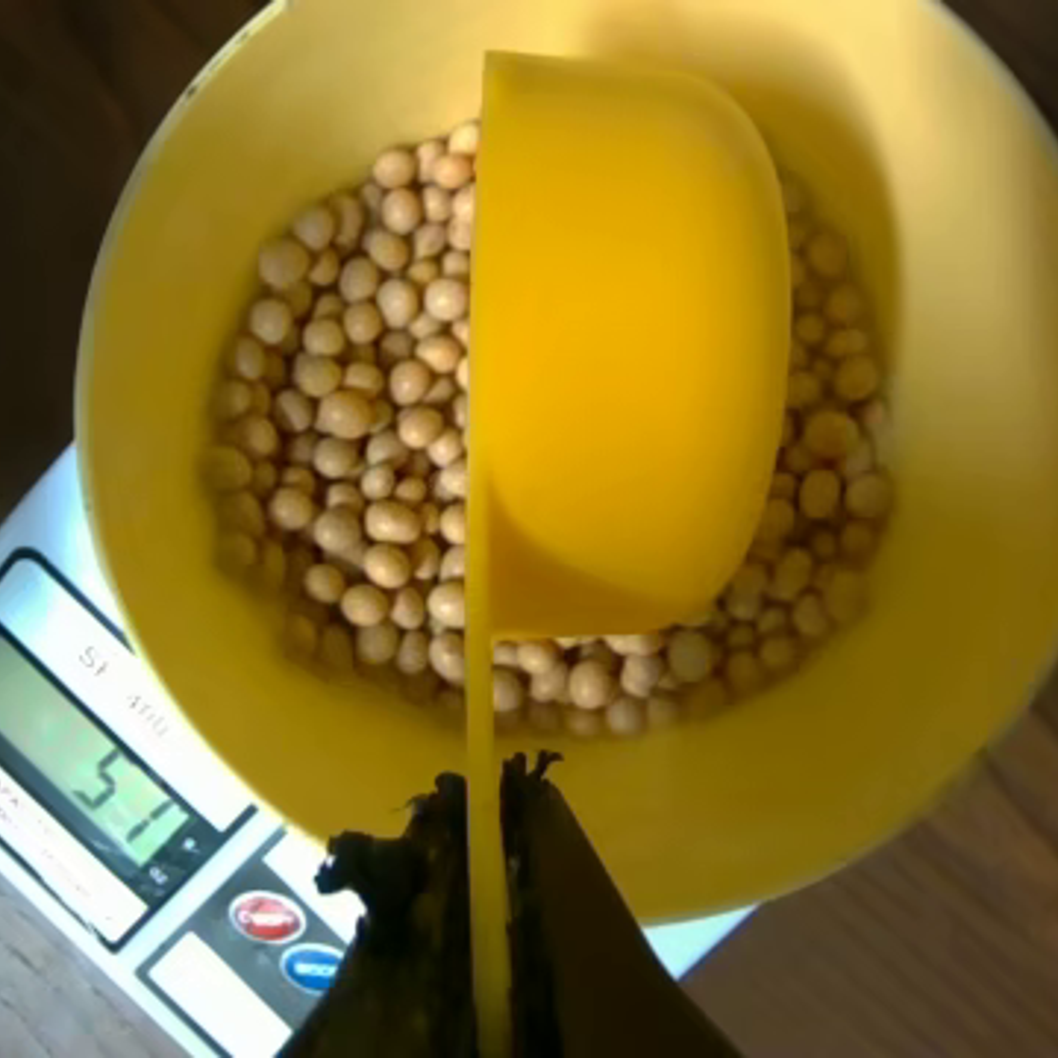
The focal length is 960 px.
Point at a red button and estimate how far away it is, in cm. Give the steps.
Position in the image: (271, 921)
Endpoints: (230, 916), (304, 916)
Apparent size = 304 − 230 = 74 px
Actual size ≈ 1.5 cm
Depth = focal length × actual size ÷ apparent size = 960 × 1.5 ÷ 74 = 19.5 cm
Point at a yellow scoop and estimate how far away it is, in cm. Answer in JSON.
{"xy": [630, 283], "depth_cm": 9.7}
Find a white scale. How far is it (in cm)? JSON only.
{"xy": [30, 730], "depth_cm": 19.0}
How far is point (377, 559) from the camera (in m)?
0.144
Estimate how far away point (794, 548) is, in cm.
14.6
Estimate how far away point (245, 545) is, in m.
0.142
